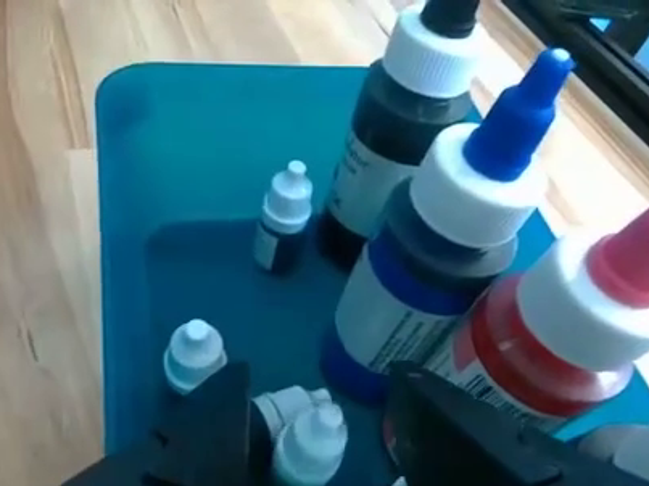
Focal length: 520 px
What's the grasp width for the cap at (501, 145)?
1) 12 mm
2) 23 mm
1
